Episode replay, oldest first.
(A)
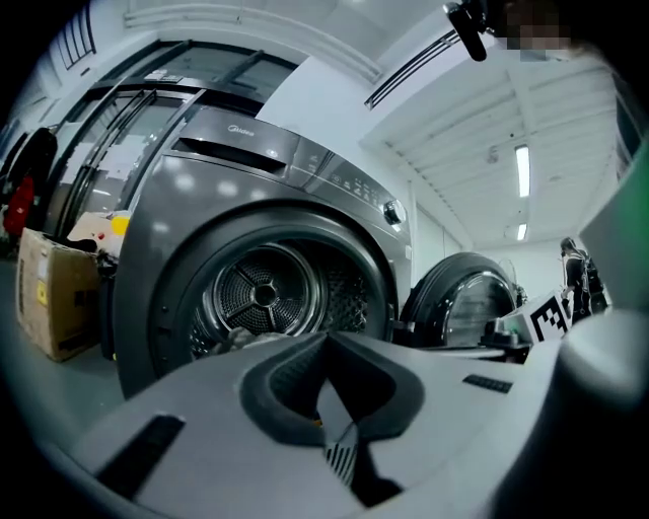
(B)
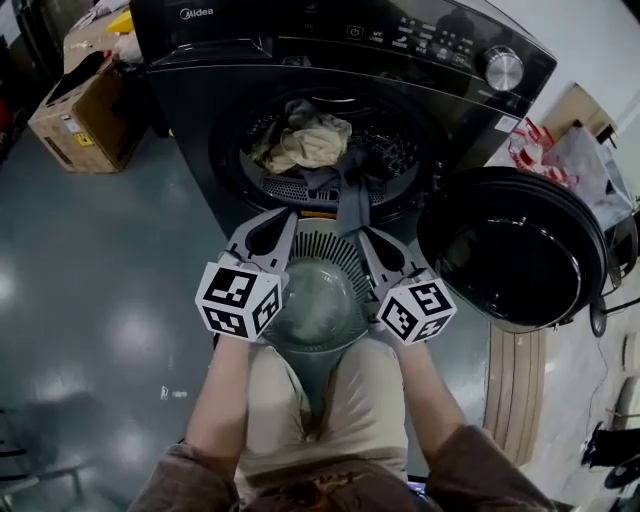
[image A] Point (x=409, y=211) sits 2.1 m from the camera.
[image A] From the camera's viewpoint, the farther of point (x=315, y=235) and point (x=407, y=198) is point (x=407, y=198).
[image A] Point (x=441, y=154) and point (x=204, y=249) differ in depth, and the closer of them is point (x=204, y=249).
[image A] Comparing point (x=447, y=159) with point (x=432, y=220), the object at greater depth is point (x=432, y=220).
